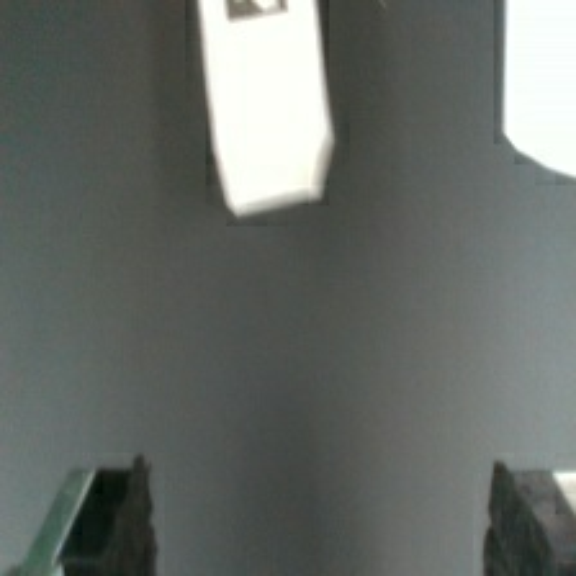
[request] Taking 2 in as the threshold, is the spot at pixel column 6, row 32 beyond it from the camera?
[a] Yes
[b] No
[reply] [a] Yes
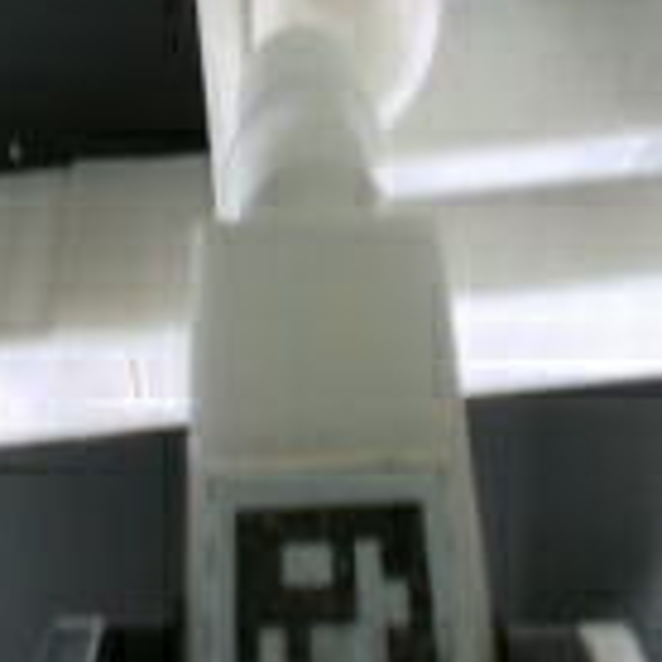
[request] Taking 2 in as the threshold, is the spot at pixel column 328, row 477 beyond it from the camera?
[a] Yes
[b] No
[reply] [a] Yes
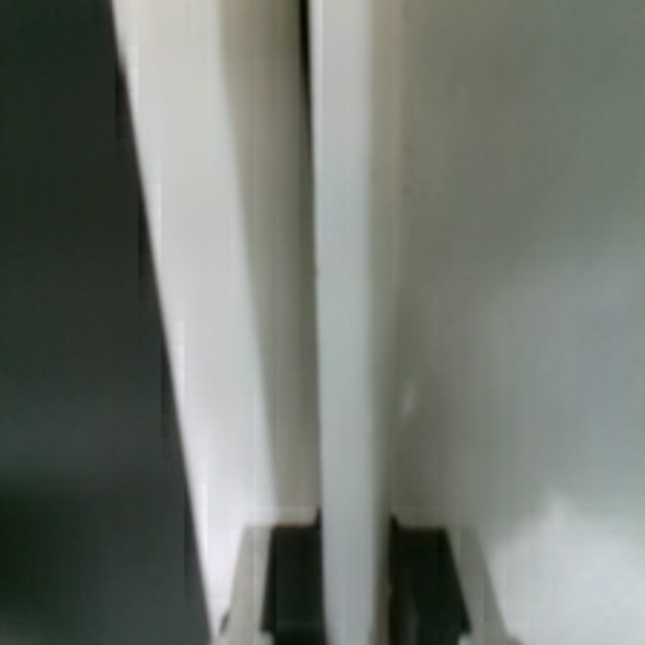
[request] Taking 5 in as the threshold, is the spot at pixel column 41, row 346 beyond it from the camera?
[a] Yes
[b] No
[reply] [a] Yes
